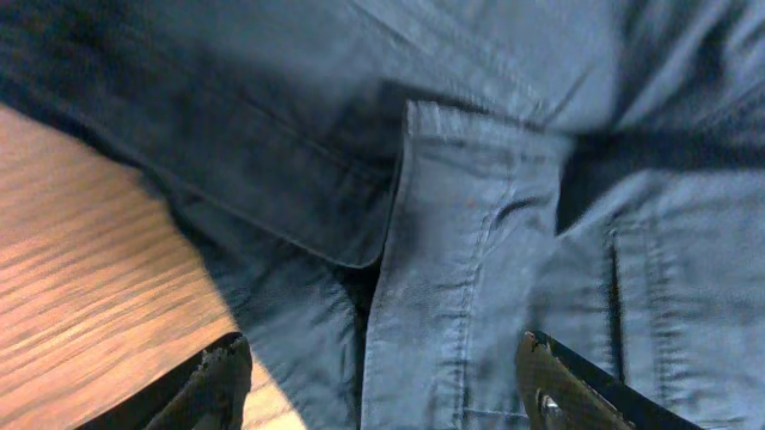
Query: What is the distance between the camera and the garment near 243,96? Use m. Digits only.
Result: 0.158
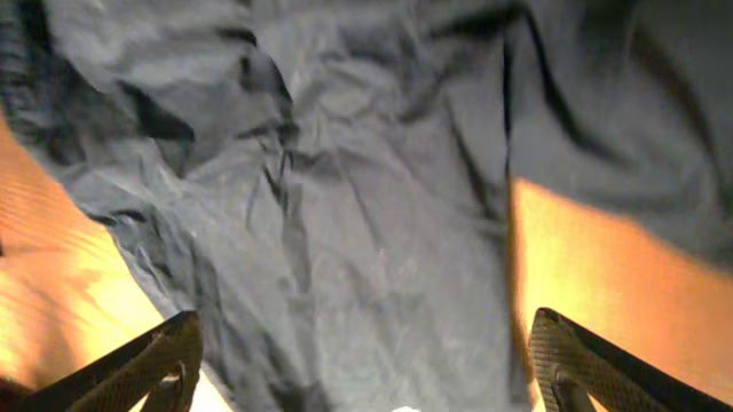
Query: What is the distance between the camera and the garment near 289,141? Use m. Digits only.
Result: 0.251
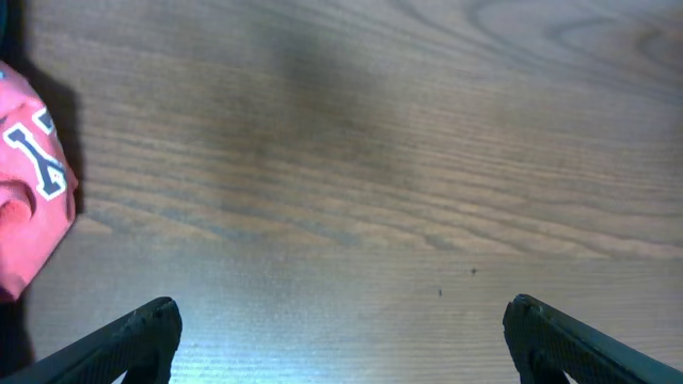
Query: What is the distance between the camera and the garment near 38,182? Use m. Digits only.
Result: 0.207
